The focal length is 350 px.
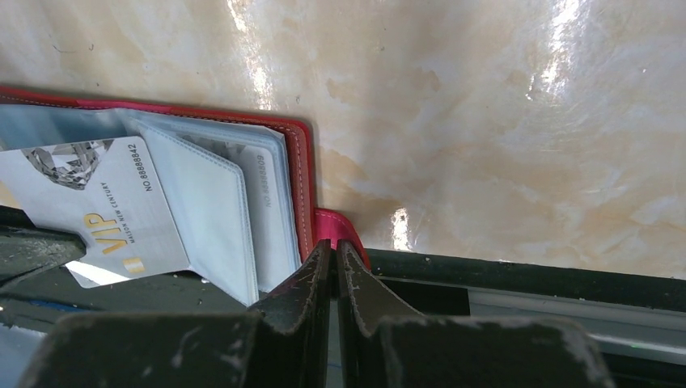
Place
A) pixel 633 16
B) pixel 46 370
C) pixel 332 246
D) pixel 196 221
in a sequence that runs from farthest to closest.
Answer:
pixel 196 221 → pixel 332 246 → pixel 633 16 → pixel 46 370

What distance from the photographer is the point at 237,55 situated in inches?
4.71

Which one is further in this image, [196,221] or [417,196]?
[196,221]

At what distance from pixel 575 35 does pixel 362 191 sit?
3.25 inches

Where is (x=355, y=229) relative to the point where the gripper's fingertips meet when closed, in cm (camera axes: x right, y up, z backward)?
(0.9, 0.6, -0.3)

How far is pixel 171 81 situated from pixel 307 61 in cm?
5.8

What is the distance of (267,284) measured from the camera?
0.566 feet

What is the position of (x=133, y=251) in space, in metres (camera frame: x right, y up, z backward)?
(-0.106, -0.028, -0.176)

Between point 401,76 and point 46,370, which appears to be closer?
point 46,370

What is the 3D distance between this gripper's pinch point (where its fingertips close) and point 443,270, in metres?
0.062

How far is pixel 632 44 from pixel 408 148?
0.214 feet

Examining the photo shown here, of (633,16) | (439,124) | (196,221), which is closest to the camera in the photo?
(633,16)

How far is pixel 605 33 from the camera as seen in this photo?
8.8cm

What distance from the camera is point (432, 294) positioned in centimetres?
18.0

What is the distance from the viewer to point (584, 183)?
0.369 feet

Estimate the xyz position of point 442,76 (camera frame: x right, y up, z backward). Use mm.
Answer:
(30, 36, -105)

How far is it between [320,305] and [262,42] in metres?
0.086

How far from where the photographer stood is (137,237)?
0.171m

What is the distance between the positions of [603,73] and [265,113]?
0.106 m

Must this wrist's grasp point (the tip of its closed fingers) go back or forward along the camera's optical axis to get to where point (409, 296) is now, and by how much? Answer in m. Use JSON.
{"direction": "forward", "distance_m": 0.033}

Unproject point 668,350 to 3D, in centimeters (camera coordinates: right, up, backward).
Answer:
(13.7, -6.5, -14.6)

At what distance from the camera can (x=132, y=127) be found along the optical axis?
144mm

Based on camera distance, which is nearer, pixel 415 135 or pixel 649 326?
pixel 415 135

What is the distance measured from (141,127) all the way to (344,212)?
3.51 inches

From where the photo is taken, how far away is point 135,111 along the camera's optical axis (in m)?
0.141

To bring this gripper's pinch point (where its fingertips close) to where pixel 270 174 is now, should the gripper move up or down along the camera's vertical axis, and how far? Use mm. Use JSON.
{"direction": "up", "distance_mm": 29}

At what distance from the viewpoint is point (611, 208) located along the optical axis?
0.376 ft
